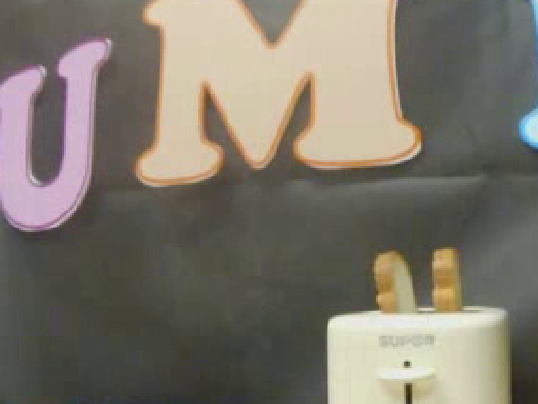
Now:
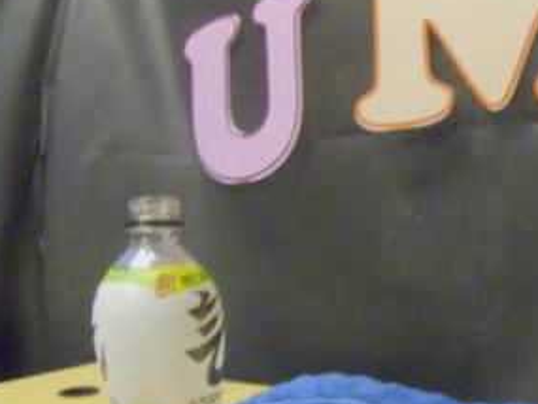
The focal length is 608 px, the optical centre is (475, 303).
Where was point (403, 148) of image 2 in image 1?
[178, 201]
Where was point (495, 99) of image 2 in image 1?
[258, 157]
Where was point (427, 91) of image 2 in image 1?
[199, 150]
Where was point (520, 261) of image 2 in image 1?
[272, 303]
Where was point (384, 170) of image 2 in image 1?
[161, 222]
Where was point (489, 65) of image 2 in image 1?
[255, 126]
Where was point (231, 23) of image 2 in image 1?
[37, 75]
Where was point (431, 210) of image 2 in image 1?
[197, 257]
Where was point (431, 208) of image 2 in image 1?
[197, 255]
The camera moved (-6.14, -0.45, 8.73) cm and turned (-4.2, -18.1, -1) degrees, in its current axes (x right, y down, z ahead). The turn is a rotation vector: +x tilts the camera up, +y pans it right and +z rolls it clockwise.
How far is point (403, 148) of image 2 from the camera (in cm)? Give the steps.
In image 1: (178, 201)
Lens distortion: too large to triangulate
Depth: about 69.3 cm
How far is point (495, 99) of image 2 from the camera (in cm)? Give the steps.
In image 1: (258, 157)
Lens distortion: too large to triangulate
Depth: about 64.1 cm
